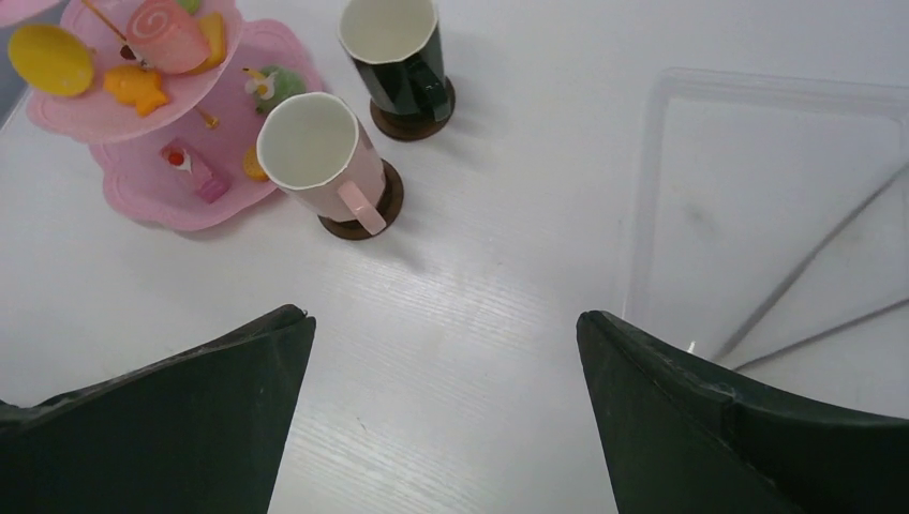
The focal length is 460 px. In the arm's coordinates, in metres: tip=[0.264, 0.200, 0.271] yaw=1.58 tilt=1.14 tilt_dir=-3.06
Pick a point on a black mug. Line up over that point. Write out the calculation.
Black mug: pixel (389, 27)
Going straight down, the gripper lands at: (490, 354)
Error right in the picture ≈ -0.071 m
Error up in the picture ≈ 0.253 m
Picture right, in the arm's axes = (cos(yaw), sin(yaw)) = (cos(1.58), sin(1.58)) = (-0.009, 1.000)
Picture up, in the arm's axes = (-sin(yaw), cos(yaw)) = (-1.000, -0.009)
Move = error right × picture right + error up × picture up = -0.071 × (-0.009, 1.000) + 0.253 × (-1.000, -0.009) = (-0.252, -0.073) m
Goal = tip + move = (0.264, 0.200) + (-0.252, -0.073) = (0.012, 0.127) m
Length of the move = √((-0.252)² + (-0.073)²) = 0.262 m
Lined up before the move (within 0.02 m)? 0.262 ≥ 0.02, so no
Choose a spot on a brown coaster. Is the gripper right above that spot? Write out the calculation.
Brown coaster: pixel (348, 230)
Going straight down, the gripper lands at: (490, 354)
Error right in the picture ≈ -0.135 m
Error up in the picture ≈ 0.118 m
Picture right, in the arm's axes = (cos(yaw), sin(yaw)) = (cos(1.58), sin(1.58)) = (-0.009, 1.000)
Picture up, in the arm's axes = (-sin(yaw), cos(yaw)) = (-1.000, -0.009)
Move = error right × picture right + error up × picture up = -0.135 × (-0.009, 1.000) + 0.118 × (-1.000, -0.009) = (-0.117, -0.136) m
Goal = tip + move = (0.264, 0.200) + (-0.117, -0.136) = (0.147, 0.064) m
Length of the move = √((-0.117)² + (-0.136)²) = 0.179 m
Lined up (within 0.02 m)? 0.179 ≥ 0.02, so no
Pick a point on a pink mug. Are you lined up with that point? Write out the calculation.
Pink mug: pixel (319, 160)
Going straight down, the gripper lands at: (490, 354)
Error right in the picture ≈ -0.128 m
Error up in the picture ≈ 0.147 m
Picture right, in the arm's axes = (cos(yaw), sin(yaw)) = (cos(1.58), sin(1.58)) = (-0.009, 1.000)
Picture up, in the arm's axes = (-sin(yaw), cos(yaw)) = (-1.000, -0.009)
Move = error right × picture right + error up × picture up = -0.128 × (-0.009, 1.000) + 0.147 × (-1.000, -0.009) = (-0.146, -0.129) m
Goal = tip + move = (0.264, 0.200) + (-0.146, -0.129) = (0.118, 0.071) m
Length of the move = √((-0.146)² + (-0.129)²) = 0.195 m
Lined up (within 0.02 m)? 0.195 ≥ 0.02, so no
